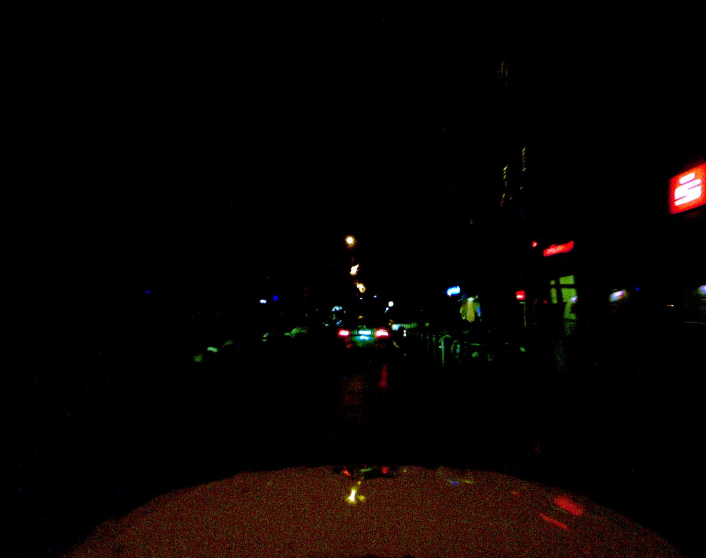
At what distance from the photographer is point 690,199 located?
8824 mm

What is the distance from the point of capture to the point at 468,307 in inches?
1639

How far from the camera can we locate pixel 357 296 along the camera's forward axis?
16.5m

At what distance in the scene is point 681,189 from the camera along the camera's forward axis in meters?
9.07

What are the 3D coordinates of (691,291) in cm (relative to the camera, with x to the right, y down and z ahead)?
(966, 37, 1158)

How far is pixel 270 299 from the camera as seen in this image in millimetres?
40061

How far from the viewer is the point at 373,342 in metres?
16.2

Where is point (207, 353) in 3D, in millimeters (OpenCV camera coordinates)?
(-4994, 2562, 14075)

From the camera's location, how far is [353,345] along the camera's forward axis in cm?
1629

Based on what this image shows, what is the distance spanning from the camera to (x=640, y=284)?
414 inches

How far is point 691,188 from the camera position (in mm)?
8811
